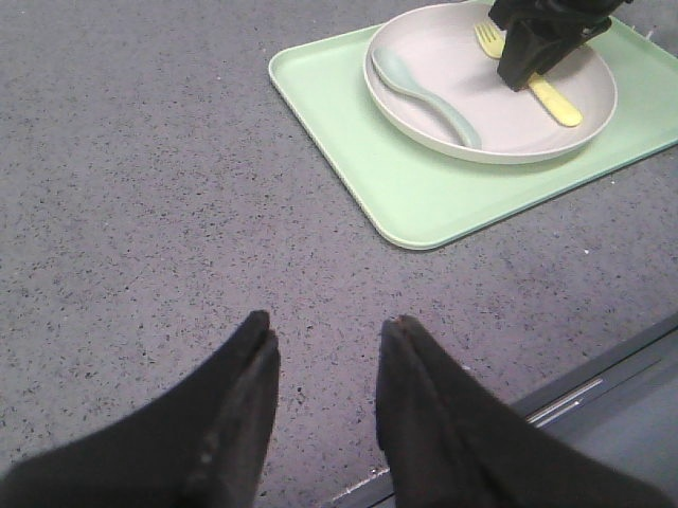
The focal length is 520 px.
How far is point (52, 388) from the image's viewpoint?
1.019 ft

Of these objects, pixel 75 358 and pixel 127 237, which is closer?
pixel 75 358

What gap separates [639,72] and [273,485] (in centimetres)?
50.3

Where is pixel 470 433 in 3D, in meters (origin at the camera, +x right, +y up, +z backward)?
(0.019, -0.029, -0.074)

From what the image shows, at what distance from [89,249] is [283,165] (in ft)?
0.521

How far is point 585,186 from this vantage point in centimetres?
42.4

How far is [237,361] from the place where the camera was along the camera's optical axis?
0.302ft

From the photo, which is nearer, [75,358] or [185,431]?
[185,431]

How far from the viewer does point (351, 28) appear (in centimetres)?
56.2

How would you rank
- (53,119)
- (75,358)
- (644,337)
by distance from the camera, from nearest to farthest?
(75,358), (644,337), (53,119)

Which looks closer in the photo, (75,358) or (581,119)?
(75,358)

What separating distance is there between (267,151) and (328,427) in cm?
23.4

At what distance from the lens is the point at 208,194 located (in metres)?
0.409

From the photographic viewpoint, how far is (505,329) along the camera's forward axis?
34.1cm

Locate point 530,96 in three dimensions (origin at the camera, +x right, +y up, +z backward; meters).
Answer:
(0.177, 0.125, -0.487)

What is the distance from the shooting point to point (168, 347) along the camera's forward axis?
0.328 m

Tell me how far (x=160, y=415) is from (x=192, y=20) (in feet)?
1.860

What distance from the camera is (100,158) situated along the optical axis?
1.412 ft

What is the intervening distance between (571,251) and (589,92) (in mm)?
178

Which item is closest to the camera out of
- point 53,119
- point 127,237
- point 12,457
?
point 12,457

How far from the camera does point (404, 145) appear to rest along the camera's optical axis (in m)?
0.444

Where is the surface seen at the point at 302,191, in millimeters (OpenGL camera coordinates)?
(-30, 32, -413)

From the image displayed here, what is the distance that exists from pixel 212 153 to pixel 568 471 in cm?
40.6
